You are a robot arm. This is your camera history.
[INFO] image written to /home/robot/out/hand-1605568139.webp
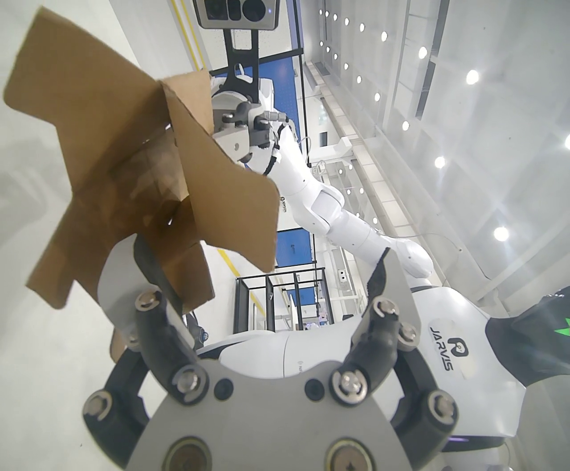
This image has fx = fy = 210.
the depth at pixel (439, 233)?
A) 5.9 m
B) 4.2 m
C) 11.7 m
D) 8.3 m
B
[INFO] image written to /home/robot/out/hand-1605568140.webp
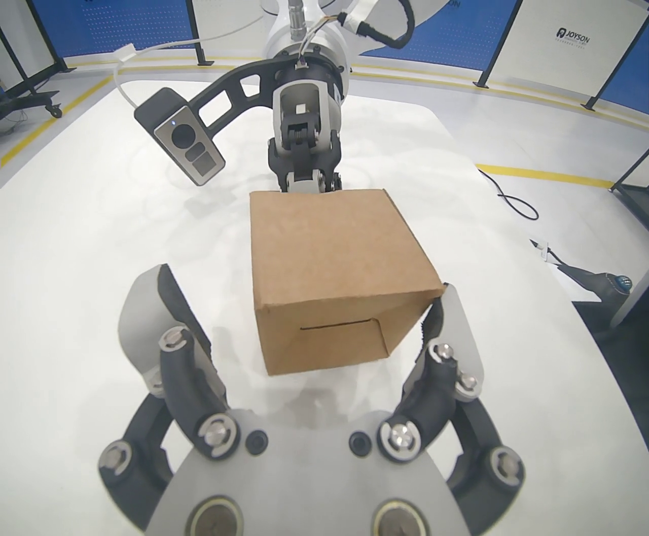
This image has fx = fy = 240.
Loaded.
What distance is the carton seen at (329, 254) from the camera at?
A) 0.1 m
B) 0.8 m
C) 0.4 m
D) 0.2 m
A
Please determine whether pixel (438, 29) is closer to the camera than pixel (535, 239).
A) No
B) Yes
A
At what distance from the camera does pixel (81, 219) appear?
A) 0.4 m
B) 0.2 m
B
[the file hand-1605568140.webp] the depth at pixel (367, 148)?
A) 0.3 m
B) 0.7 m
A
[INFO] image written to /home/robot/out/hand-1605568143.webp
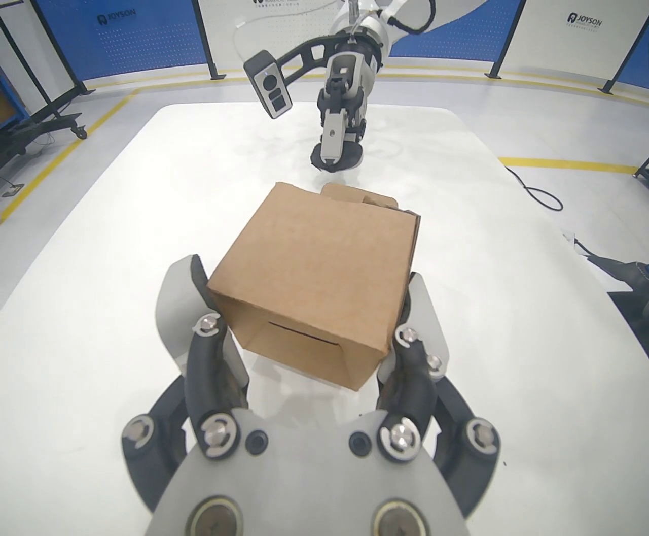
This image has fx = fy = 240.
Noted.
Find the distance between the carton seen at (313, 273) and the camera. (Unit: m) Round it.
0.1 m.
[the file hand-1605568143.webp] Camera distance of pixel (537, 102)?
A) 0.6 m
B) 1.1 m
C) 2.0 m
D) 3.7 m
C
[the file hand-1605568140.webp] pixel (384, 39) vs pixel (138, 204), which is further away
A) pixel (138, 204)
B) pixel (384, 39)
A
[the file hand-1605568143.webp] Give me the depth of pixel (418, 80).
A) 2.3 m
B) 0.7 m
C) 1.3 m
A
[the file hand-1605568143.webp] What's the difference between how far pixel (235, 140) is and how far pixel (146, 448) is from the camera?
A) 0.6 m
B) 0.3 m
B
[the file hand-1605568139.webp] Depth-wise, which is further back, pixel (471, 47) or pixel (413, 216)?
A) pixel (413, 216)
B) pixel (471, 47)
A
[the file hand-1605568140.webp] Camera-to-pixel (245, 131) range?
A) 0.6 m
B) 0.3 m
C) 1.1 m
B
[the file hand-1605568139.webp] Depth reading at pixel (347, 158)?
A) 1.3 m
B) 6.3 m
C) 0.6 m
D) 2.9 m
B
